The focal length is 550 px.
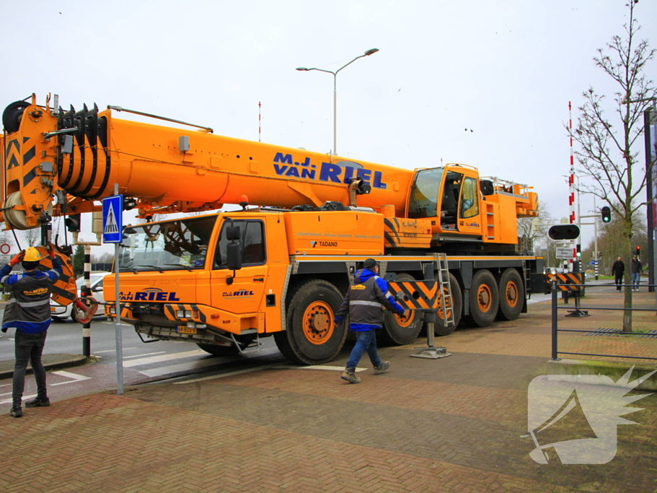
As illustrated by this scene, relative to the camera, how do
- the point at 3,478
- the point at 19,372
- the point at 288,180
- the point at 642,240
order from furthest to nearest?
the point at 642,240 → the point at 288,180 → the point at 19,372 → the point at 3,478

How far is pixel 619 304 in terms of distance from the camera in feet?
60.9

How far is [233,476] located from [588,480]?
2.72 meters

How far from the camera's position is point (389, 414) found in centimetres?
594

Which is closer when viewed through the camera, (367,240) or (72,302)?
(72,302)

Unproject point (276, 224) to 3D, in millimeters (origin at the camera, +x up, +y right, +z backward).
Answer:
(338, -813, -8532)

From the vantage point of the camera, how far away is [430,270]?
1138 cm

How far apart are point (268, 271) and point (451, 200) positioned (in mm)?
6088

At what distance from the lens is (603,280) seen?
46548mm

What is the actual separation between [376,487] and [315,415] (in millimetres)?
1949

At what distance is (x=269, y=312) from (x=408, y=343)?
160 inches

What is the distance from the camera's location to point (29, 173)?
7181 mm

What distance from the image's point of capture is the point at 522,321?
15.0 m

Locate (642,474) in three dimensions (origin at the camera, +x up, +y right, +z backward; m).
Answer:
(-1.73, 2.39, -4.17)

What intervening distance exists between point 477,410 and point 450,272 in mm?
6790

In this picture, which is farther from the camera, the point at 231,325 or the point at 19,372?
the point at 231,325

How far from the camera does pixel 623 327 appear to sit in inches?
416

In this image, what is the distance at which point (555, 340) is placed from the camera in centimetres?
706

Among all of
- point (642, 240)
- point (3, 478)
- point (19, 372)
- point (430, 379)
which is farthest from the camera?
point (642, 240)

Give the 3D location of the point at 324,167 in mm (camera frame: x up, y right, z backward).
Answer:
(1494, -82, -10273)

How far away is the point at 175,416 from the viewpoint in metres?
6.08

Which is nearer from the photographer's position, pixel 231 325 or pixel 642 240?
pixel 231 325

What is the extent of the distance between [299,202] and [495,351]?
4415 millimetres
